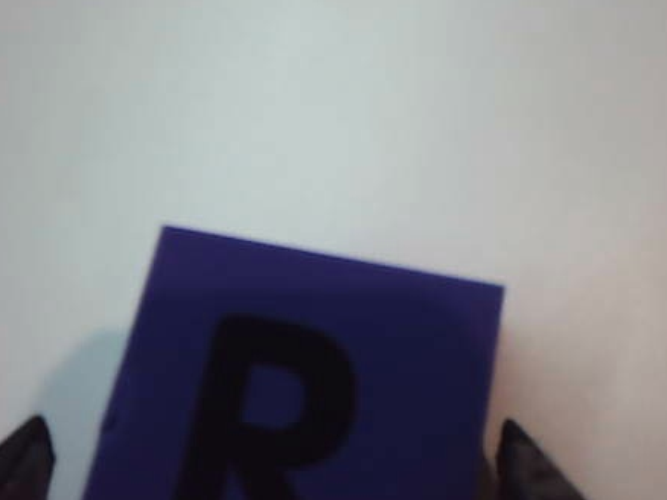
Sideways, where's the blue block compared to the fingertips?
0.5 cm right

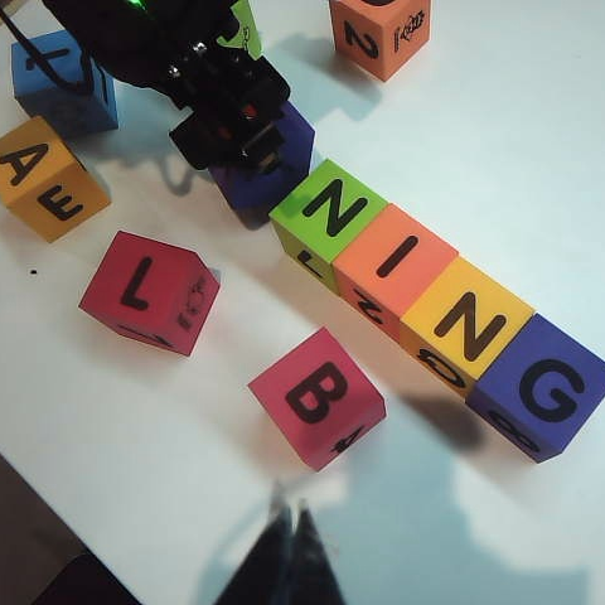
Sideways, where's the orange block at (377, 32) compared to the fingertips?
2.2 cm right

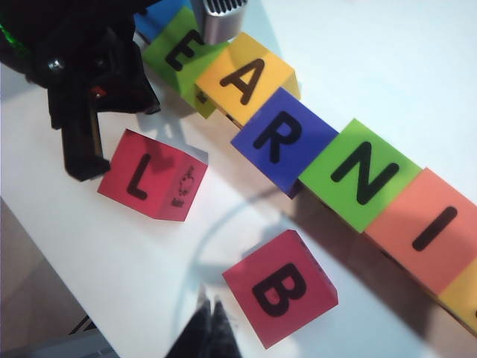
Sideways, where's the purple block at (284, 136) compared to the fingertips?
3.3 cm right

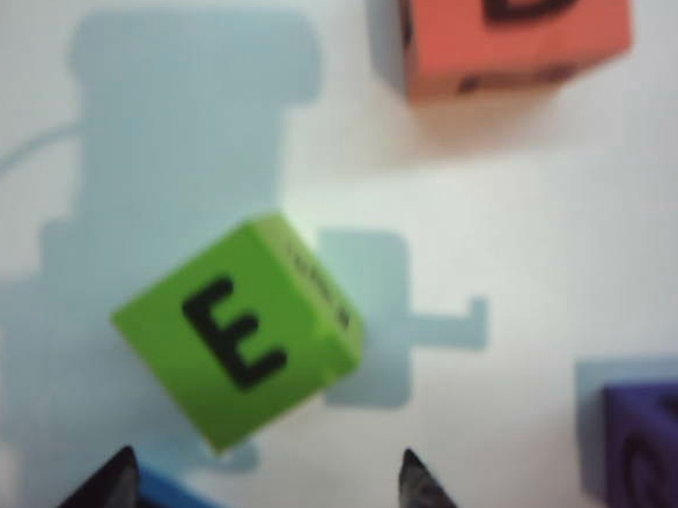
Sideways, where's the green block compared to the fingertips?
0.9 cm left

